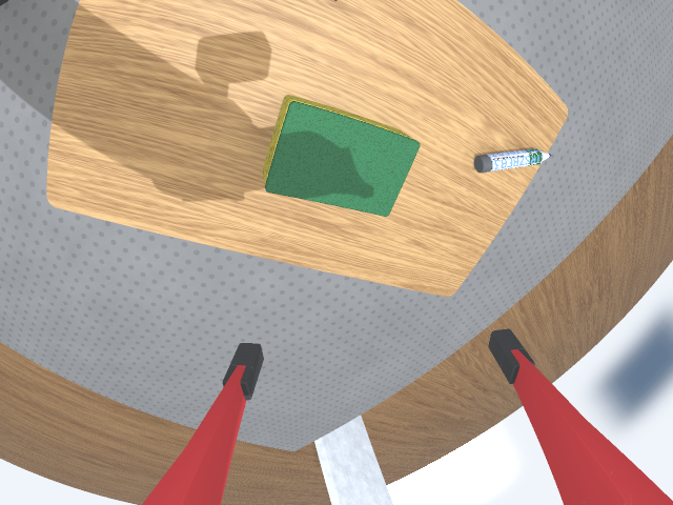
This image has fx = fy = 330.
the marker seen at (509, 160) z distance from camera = 12 inches
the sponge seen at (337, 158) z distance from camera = 9 inches
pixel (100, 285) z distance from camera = 11 inches
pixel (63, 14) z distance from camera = 6 inches
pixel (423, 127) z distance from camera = 11 inches
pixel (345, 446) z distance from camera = 58 inches
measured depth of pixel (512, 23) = 9 inches
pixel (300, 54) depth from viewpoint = 9 inches
